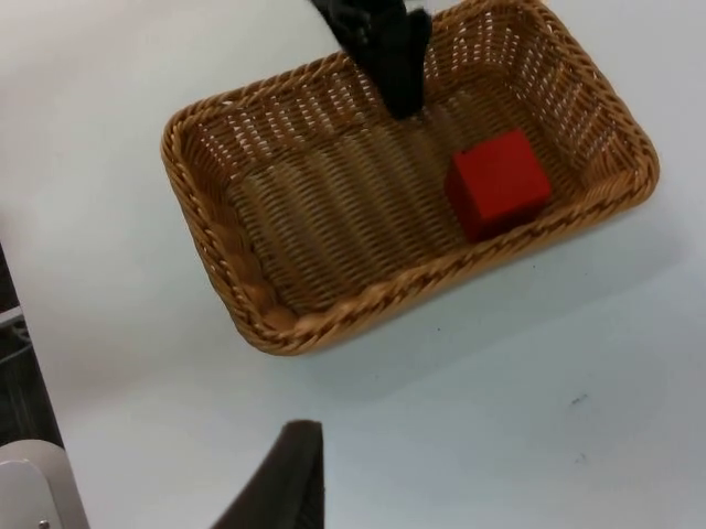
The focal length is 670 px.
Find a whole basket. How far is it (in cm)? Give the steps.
Location: (275, 220)
Edges: (198, 249), (607, 82)
Span in pixels = sqrt((607 - 198)^2 + (249 - 82)^2) = 442 px
Actual span: about 29.8 cm
Depth = focal length * actual span / span in pixels = 670 * 29.8 / 442 = 45.2 cm
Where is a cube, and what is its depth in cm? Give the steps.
Location: (498, 181)
Edges: (452, 205), (541, 166)
Span in pixels = sqrt((541 - 452)^2 + (205 - 166)^2) = 97 px
Actual span: about 6.5 cm
Depth = focal length * actual span / span in pixels = 670 * 6.5 / 97 = 44.9 cm
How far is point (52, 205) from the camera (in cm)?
50.7
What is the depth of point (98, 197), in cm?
50.9
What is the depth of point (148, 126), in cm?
53.4
